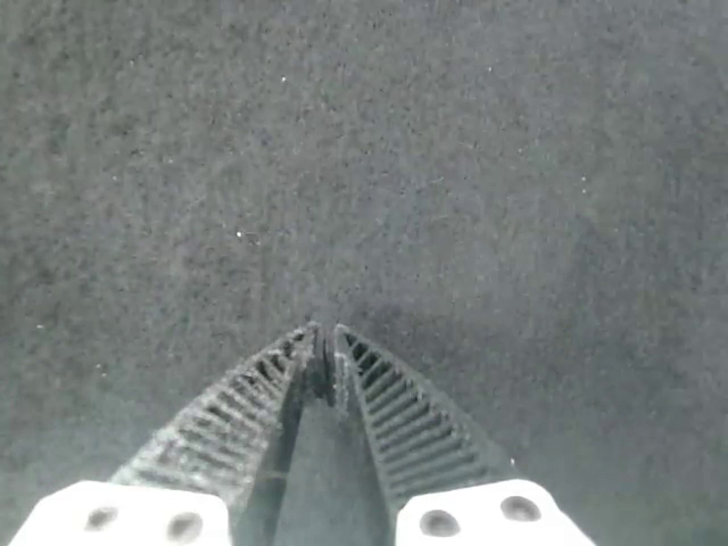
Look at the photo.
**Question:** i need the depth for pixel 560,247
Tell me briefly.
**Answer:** Pixel 560,247 lies at roughly 14.9cm from the camera.

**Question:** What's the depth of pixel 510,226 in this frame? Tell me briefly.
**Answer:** The distance from the camera to pixel 510,226 is 14.8cm.

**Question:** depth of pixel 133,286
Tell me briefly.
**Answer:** In camera coordinates, pixel 133,286 has a depth of 14.2cm.

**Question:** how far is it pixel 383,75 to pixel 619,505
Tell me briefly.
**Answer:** In the real scene, pixel 383,75 and pixel 619,505 are separated by 14.0cm, point to point.

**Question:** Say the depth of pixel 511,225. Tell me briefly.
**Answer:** The depth of pixel 511,225 is 14.8cm.

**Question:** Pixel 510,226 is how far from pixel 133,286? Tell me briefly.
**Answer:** Taking depth into account, pixel 133,286 and pixel 510,226 are 10.6cm apart.

